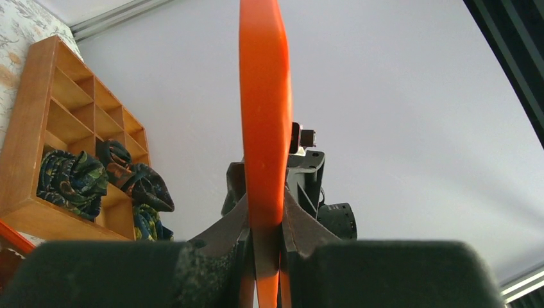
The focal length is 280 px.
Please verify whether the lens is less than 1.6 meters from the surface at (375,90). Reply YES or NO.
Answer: YES
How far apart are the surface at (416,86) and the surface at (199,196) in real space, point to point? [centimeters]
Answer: 63.7 centimeters
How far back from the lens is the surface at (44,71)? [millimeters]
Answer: 409 millimeters
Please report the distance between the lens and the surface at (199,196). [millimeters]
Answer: 689 millimeters
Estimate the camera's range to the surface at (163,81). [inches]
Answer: 28.1 inches
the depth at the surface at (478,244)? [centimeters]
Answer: 70.9 centimeters
